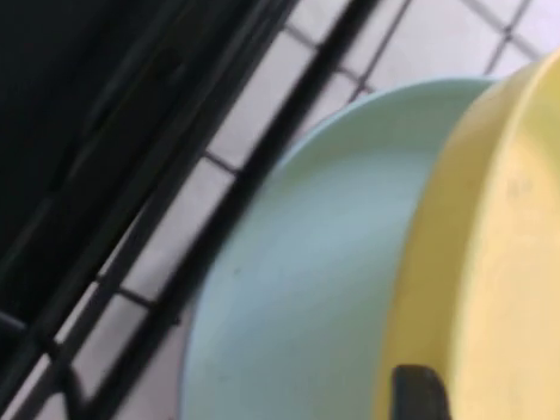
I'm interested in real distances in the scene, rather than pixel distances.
Between the spot at pixel (440, 402) and the spot at pixel (504, 19), how far is it?
Answer:
~216 millimeters
What's the z-distance of the spot at pixel (307, 97) from the camera?
Answer:
~248 millimeters
What's the camera's distance to the pale blue plate located at (288, 340)?
Answer:
~240 millimeters
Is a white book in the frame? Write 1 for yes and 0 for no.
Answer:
0
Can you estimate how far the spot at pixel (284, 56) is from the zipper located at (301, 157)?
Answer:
zipper not visible
